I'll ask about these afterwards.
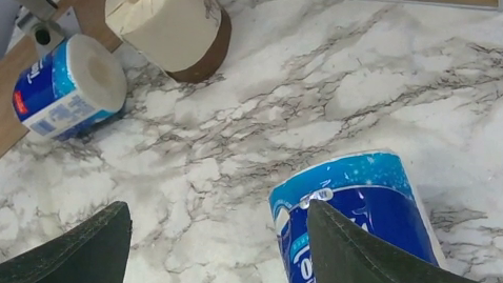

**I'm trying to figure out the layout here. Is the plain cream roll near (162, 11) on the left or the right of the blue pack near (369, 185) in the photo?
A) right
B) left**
B

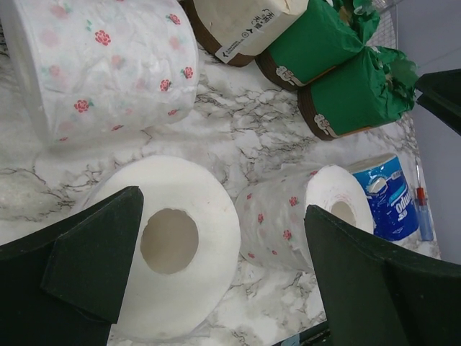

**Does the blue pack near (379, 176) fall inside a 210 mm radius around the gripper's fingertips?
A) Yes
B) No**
B

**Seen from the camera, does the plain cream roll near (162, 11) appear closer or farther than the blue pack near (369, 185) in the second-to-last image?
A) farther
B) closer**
A

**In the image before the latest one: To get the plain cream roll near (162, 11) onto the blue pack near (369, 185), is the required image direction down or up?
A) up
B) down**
B

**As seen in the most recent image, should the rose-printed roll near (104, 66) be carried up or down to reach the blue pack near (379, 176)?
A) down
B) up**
A

